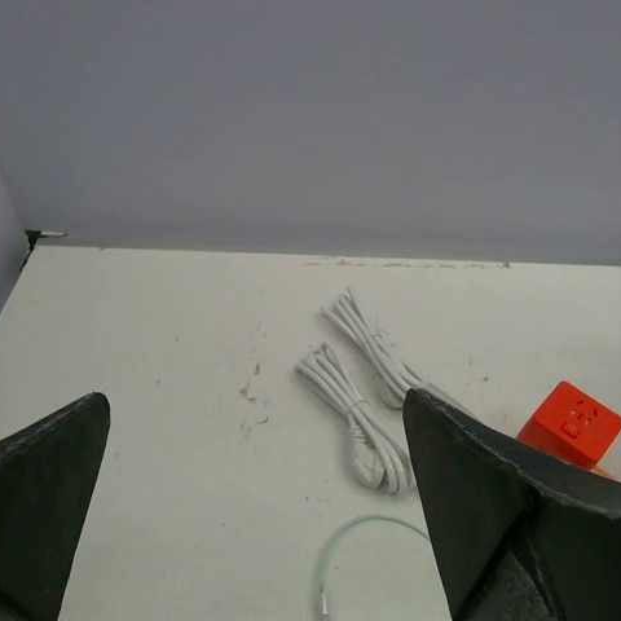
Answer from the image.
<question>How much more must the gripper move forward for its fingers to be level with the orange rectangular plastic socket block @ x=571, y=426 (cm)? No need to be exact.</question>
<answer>About 13cm.</answer>
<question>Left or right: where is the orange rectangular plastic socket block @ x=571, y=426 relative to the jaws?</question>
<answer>It's right for the orange rectangular plastic socket block @ x=571, y=426.</answer>
